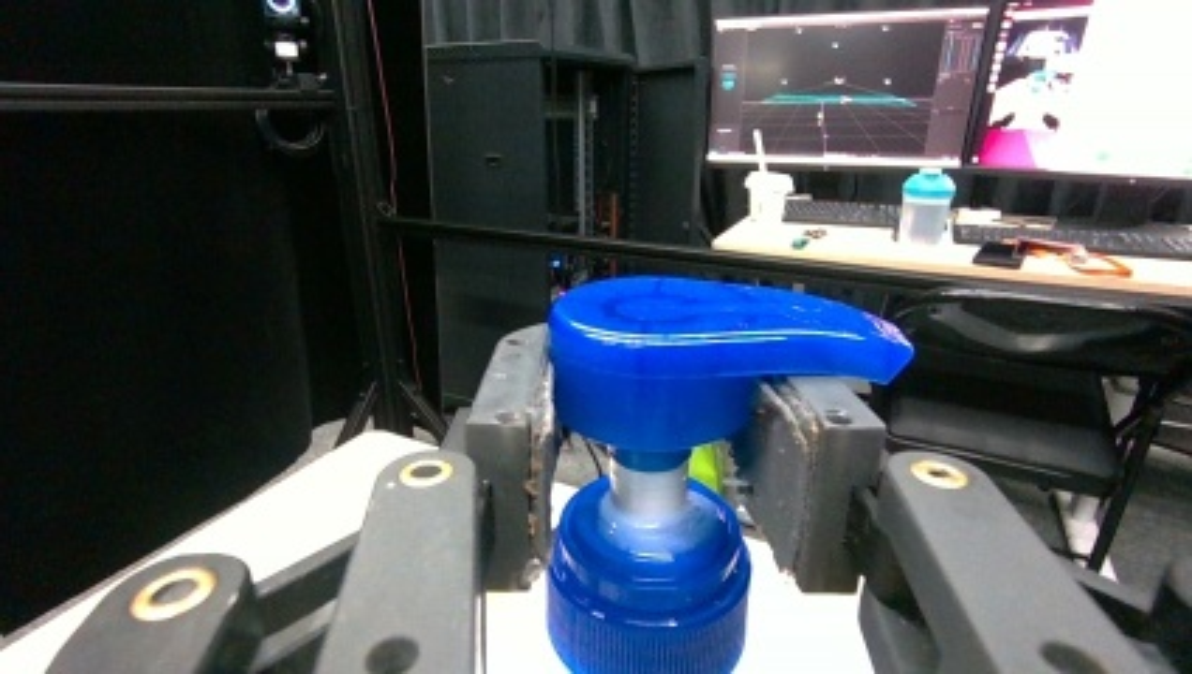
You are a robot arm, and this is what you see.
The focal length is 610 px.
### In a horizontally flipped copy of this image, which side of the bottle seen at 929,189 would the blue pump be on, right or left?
right

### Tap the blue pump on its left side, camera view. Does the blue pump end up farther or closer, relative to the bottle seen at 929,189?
closer

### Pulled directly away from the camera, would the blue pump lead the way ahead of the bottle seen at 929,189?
no

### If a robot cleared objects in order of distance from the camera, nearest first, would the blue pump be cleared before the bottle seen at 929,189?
yes

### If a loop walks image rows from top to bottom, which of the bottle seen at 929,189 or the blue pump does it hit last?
the blue pump

